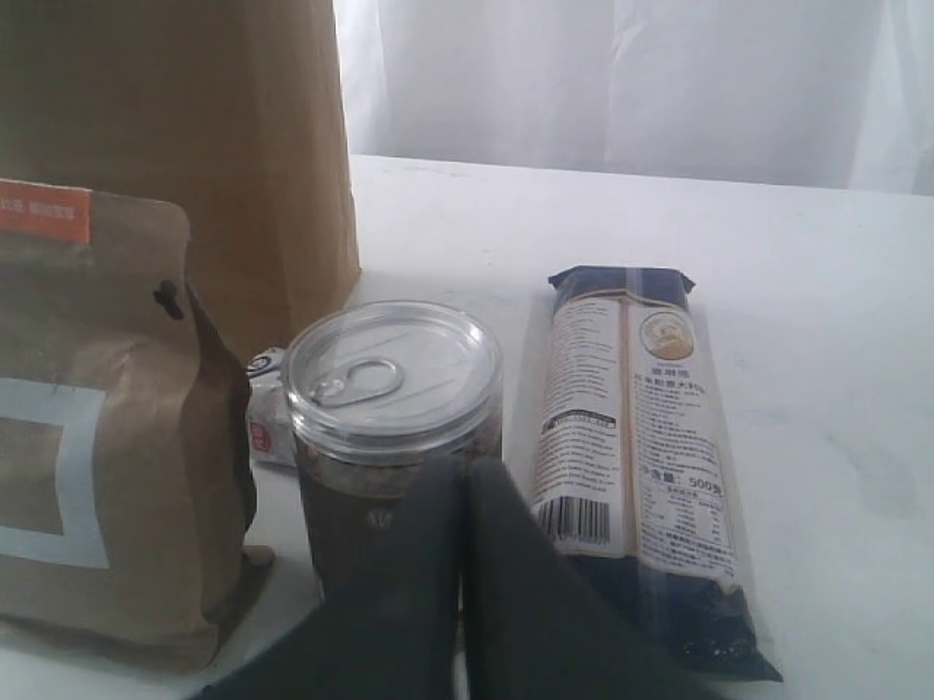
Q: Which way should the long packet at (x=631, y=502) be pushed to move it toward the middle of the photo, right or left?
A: Left
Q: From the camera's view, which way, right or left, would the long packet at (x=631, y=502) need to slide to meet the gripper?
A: Left
